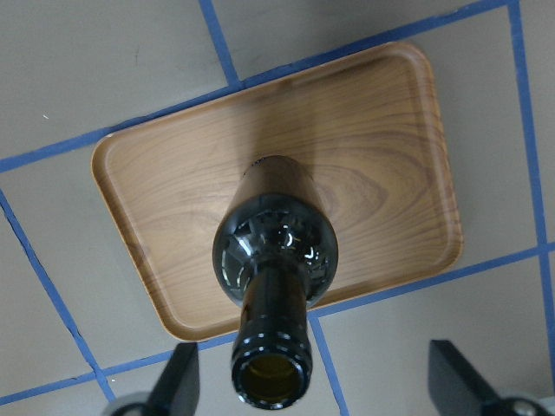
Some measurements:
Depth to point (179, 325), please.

16.6 inches

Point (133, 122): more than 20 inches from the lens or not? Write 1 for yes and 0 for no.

0

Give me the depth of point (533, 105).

14.1 inches

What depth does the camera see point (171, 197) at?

14.9 inches

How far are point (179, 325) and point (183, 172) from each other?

6.5 inches

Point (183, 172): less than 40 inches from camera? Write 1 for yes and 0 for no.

1

